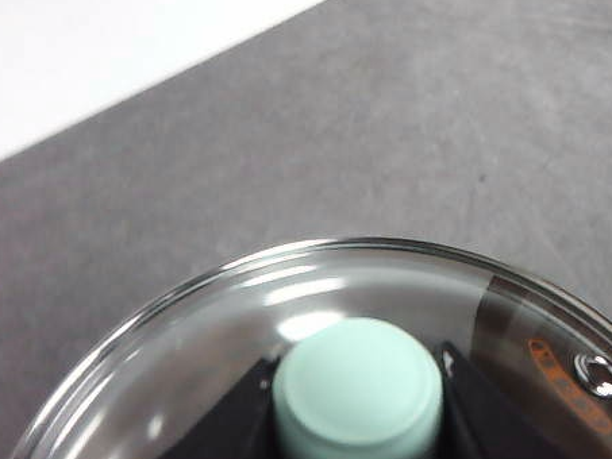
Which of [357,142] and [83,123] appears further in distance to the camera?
[83,123]

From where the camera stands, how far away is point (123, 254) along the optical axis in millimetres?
399

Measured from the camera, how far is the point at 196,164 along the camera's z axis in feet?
1.51

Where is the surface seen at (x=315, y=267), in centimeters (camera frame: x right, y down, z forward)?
(0.3, 1.2, 18.7)

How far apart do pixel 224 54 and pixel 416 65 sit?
17.7 cm

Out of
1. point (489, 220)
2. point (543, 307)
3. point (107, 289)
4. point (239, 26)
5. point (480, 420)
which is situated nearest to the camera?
point (480, 420)

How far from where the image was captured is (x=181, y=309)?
0.581ft

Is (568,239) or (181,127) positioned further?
(181,127)

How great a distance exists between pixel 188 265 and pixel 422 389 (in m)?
0.30

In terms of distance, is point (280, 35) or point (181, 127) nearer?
point (181, 127)

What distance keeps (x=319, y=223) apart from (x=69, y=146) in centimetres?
20.7

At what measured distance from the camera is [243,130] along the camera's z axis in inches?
19.24

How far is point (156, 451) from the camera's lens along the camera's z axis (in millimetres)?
163

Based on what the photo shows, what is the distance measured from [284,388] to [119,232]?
12.95 inches

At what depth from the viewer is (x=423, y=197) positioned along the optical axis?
0.42 meters

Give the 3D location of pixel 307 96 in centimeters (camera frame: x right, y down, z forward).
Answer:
(0.1, -11.3, 51.9)

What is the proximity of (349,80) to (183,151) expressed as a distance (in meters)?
0.16

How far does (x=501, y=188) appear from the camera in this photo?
0.43 m

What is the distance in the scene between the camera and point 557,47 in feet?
1.85

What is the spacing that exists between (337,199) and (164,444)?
281mm

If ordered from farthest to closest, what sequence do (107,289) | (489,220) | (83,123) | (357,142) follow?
(83,123) > (357,142) > (489,220) > (107,289)

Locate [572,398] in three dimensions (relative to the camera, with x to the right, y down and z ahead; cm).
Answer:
(6.9, 4.4, 15.5)

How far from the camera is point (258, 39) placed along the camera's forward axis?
0.59m
